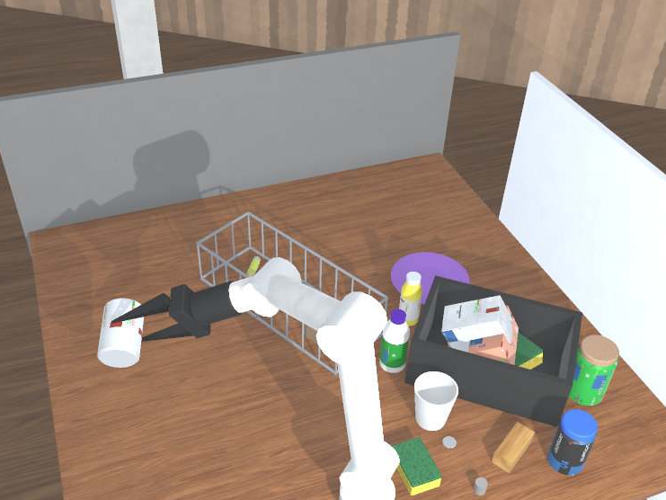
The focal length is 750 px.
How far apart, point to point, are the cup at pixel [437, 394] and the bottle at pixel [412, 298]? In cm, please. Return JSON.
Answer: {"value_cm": 22}
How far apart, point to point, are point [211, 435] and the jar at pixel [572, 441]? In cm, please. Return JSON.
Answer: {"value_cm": 64}
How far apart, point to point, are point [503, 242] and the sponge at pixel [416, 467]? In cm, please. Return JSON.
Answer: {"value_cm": 72}
